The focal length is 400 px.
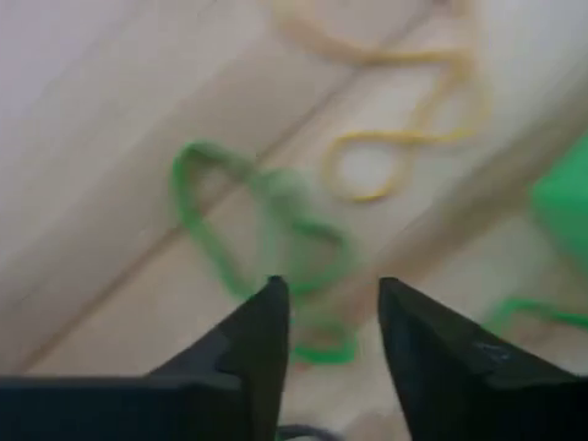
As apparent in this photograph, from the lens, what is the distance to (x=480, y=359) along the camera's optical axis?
62 millimetres

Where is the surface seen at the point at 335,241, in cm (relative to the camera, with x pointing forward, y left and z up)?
(14.5, -1.5, -0.8)

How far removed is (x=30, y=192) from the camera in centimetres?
13.9

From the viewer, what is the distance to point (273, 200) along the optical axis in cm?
14.2

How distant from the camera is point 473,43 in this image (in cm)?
13.9

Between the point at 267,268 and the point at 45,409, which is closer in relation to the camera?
the point at 45,409

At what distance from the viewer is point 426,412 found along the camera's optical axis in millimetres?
75

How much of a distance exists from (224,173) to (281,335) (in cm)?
7.3

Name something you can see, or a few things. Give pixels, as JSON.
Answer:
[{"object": "green band", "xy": [259, 233]}, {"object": "yellow band", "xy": [393, 159]}]

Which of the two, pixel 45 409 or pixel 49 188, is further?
pixel 49 188

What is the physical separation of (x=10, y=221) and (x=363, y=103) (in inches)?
5.15

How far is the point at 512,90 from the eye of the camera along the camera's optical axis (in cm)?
14.2

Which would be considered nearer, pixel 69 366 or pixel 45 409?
pixel 45 409

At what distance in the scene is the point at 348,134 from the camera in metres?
0.141

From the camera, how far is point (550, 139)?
0.144 metres

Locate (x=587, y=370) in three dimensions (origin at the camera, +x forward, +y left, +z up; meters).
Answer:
(0.155, -0.117, -0.060)

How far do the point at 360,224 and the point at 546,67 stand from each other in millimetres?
88

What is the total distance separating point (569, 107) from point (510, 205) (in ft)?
0.136
